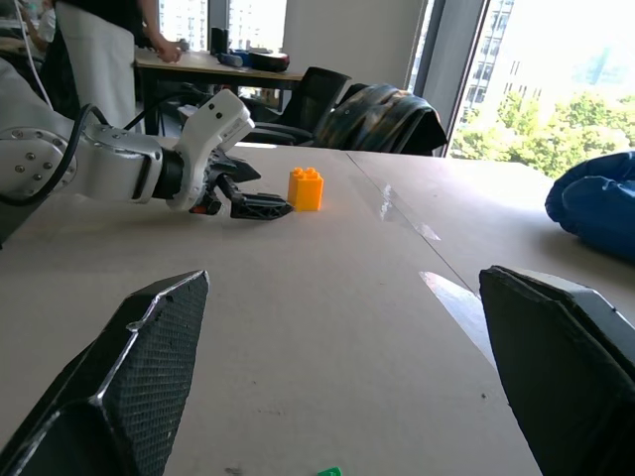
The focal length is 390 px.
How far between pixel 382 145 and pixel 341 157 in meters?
0.267

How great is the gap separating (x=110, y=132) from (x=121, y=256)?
0.105 m

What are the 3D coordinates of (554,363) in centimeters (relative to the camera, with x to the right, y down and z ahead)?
(4.4, 2.2, 7.0)

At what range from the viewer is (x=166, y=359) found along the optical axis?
0.076 m

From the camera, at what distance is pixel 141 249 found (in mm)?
355

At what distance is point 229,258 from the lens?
0.362 m

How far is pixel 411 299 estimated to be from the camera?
13.47 inches

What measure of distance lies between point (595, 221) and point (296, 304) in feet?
1.306

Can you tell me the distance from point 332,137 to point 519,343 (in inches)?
40.73

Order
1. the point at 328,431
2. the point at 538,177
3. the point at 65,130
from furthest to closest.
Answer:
the point at 538,177
the point at 65,130
the point at 328,431

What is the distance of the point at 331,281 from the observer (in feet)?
1.162

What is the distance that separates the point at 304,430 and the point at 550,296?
0.585ft

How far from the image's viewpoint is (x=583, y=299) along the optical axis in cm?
7.1

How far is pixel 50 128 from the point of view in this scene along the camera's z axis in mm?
291

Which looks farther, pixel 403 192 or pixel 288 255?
pixel 403 192

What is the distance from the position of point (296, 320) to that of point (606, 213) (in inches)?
16.11

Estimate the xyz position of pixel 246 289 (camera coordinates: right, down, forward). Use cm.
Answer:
(-5.2, 4.1, 32.5)

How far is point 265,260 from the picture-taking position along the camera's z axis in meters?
0.367

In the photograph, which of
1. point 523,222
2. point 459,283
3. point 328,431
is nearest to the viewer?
point 328,431

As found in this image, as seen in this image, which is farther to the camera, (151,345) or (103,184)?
(103,184)

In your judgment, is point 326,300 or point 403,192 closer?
point 326,300

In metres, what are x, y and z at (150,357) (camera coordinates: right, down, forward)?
(-0.028, 0.021, 0.070)

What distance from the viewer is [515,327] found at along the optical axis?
83mm
